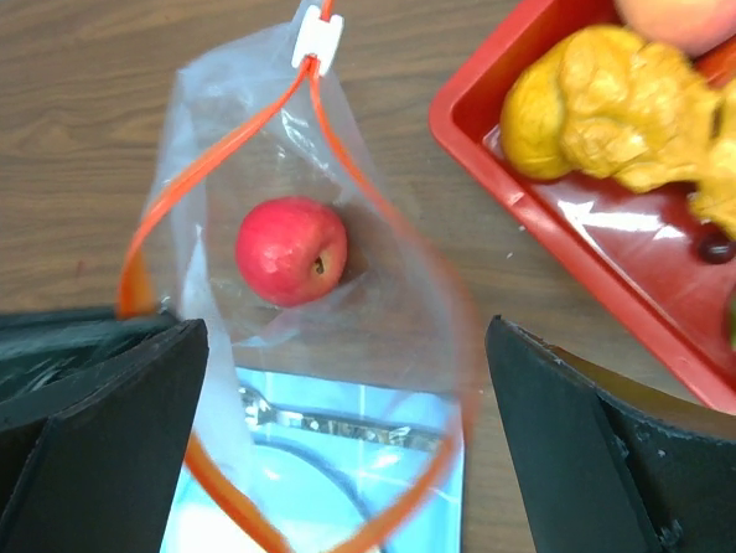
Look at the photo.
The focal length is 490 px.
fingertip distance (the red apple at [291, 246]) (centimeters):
17.2
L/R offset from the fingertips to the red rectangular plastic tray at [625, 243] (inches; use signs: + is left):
-6.8
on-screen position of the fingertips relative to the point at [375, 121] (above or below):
below
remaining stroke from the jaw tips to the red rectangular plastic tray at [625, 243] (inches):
4.9
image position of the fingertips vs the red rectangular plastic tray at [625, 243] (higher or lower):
lower
